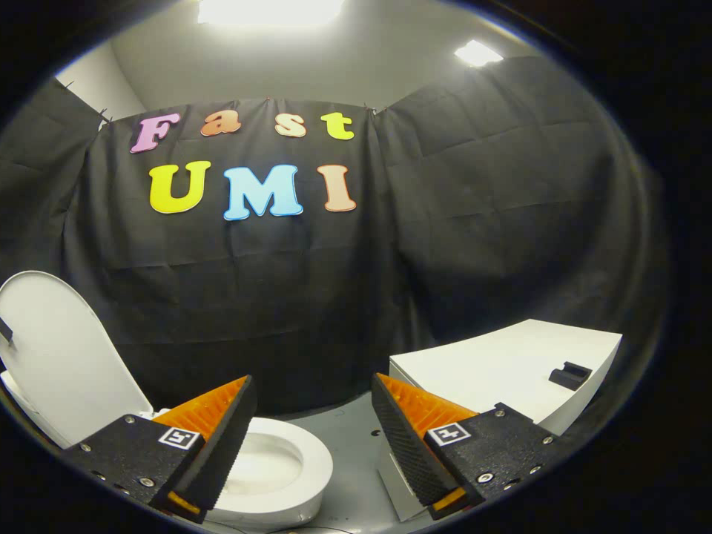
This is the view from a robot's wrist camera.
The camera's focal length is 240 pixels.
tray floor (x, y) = not in this picture
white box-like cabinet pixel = <503, 367>
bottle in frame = nope
